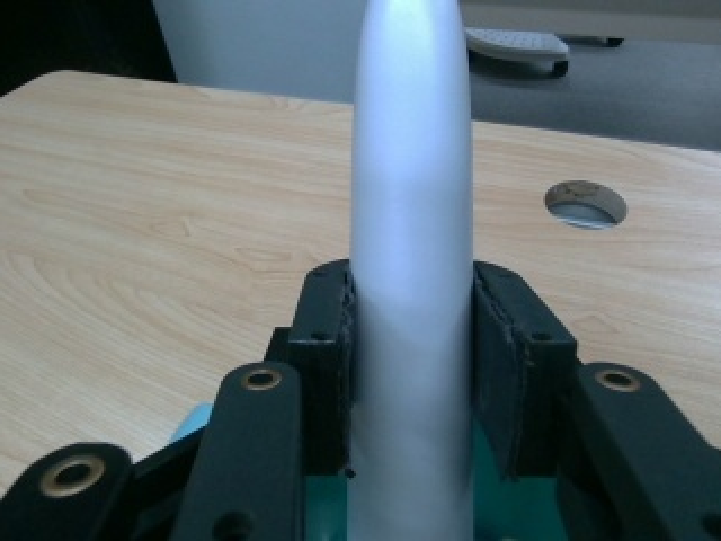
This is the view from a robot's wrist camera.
(1) Camera distance of the toothbrush @ <411, 226>?
Solution: 3.5 in
(2) The spot at <321, 127> is how far from the camera?
Solution: 15.6 in
(3) Is the camera closer to the spot at <627, 107> than to the spot at <271, 384>? Yes or no?
Solution: no
(4) If I drew a straight line from the toothbrush @ <411, 226> to the spot at <152, 75>, how long would it be?
Solution: 45.2 in
(5) Which one is deeper in the image, the spot at <636, 165> or the spot at <152, 75>?
Solution: the spot at <152, 75>
